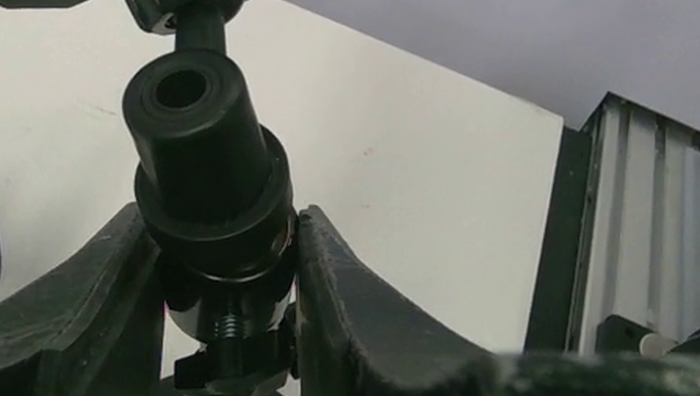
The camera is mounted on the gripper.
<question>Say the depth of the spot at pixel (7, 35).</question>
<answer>Estimated at 45.5 cm.</answer>
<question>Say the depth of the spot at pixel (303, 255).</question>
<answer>Estimated at 11.6 cm.</answer>
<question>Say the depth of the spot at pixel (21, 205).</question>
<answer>Estimated at 38.4 cm.</answer>
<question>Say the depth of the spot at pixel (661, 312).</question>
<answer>Estimated at 47.4 cm.</answer>
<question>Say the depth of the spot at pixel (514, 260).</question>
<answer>Estimated at 46.3 cm.</answer>
